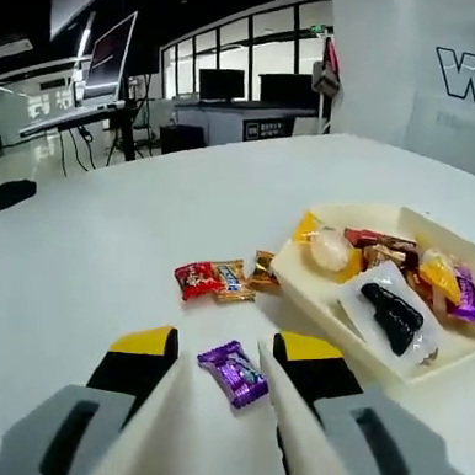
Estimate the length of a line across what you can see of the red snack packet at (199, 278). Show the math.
Real size ~ 2.6 cm
Edge pixels: (180, 285), (213, 274)
Size in pixels = sqrt((213 - 180)**2 + (285 - 274)**2) = 35 px
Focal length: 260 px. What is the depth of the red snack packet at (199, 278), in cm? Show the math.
Depth = focal length * real size / size in pixels = 260 * 2.6 / 35 = 19.3 cm
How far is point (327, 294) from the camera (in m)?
0.17
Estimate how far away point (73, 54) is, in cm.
430.9
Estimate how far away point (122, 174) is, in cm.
46.5
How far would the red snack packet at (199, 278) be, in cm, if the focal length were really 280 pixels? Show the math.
Depth = focal length * real size / size in pixels = 280 * 2.6 / 35 = 20.8 cm
